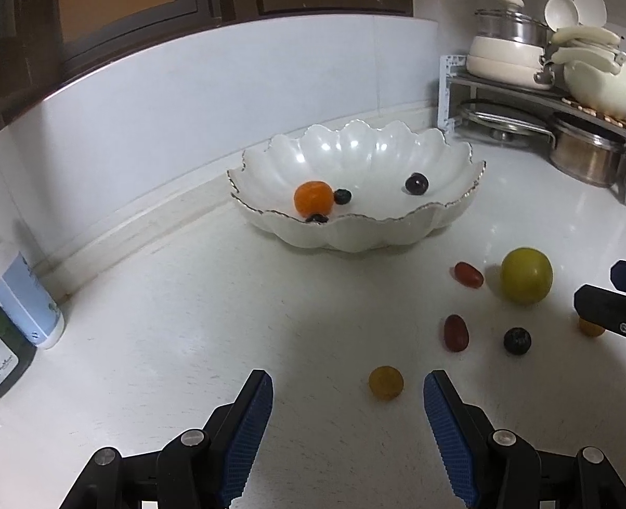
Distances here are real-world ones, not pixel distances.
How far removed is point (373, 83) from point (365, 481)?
1.884ft

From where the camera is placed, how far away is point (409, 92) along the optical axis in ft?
1.855

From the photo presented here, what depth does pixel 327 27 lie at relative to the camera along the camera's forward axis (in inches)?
16.07

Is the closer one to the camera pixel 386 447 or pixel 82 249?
pixel 386 447

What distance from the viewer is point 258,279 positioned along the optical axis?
1.006 ft

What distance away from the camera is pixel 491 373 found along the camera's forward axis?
0.189 metres

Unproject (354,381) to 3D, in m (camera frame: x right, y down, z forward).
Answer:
(0.028, 0.087, 0.207)

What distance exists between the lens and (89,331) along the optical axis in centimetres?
28.7

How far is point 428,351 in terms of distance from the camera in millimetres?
215

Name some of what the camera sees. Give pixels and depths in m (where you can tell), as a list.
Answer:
- pump bottle [19, 290]
- green fruit [527, 275]: 0.211 m
- orange fruit [313, 199]: 0.344 m
- yellow berry [386, 382]: 0.186 m
- dark berry [517, 340]: 0.192 m
- white scalloped bowl [357, 238]: 0.260 m

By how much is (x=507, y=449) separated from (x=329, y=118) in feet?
1.711

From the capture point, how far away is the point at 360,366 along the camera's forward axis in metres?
0.215

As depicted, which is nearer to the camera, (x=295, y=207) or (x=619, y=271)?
(x=619, y=271)

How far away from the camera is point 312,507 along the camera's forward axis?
142 millimetres

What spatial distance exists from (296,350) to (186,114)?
1.083 ft

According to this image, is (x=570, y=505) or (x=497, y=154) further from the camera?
(x=497, y=154)

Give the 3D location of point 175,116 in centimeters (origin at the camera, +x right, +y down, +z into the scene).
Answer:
(-18.0, -18.2, 36.3)

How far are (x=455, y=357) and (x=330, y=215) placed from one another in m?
0.212
